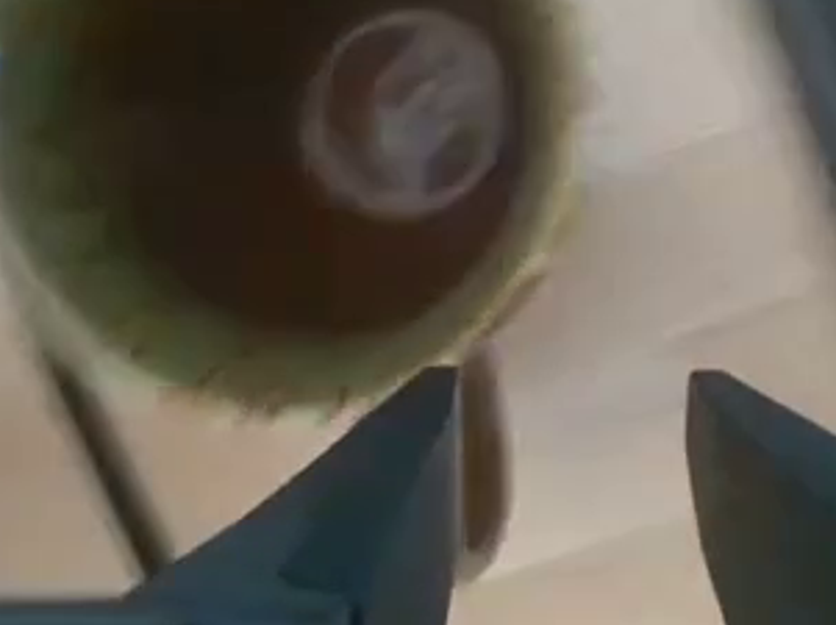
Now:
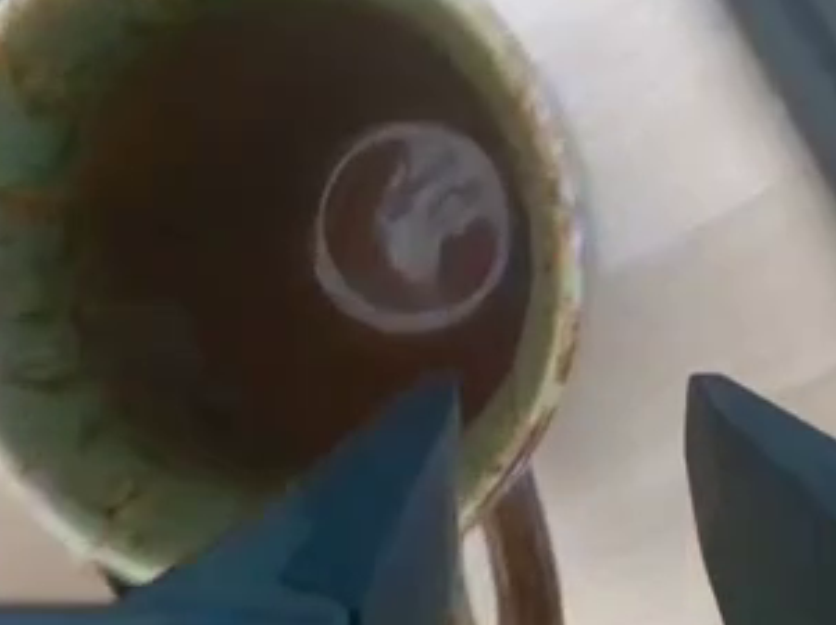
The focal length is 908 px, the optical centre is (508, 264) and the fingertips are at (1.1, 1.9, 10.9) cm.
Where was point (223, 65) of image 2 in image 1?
out of view
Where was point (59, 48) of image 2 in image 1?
out of view
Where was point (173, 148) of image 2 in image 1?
out of view
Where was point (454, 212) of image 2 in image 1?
[448, 110]
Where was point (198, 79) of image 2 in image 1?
out of view
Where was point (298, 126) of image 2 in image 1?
out of view
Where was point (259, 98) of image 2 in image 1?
out of view
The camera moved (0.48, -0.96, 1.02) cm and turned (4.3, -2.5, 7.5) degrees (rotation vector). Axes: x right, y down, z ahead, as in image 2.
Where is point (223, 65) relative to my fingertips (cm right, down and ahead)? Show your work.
Same point in image 1: out of view, so can't triangulate
Depth by eye ≈ 16.1 cm
Right of the camera = (x − centre x) × depth / focal length = (223 − 508) × 16.1 / 908 = -5.1 cm
Down from the camera = (y − centre y) × depth / focal length = (65 − 264) × 16.1 / 908 = -3.5 cm
From the fingertips = (right, down, depth) − fingertips = (-5.1, -3.5, 16.1) − (1.1, 1.9, 10.9) = (-6.2, -5.4, 5.2) cm
Between the fingers? no
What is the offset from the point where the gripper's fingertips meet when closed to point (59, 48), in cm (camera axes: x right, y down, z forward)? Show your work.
Same point in image 1: out of view, so can't triangulate
Depth by eye ≈ 13.5 cm
Right of the camera = (x − centre x) × depth / focal length = (59 − 508) × 13.5 / 908 = -6.7 cm
Down from the camera = (y − centre y) × depth / focal length = (48 − 264) × 13.5 / 908 = -3.2 cm
From the fingertips = (right, down, depth) − fingertips = (-6.7, -3.2, 13.5) − (1.1, 1.9, 10.9) = (-7.8, -5.1, 2.6) cm
Between the fingers? no
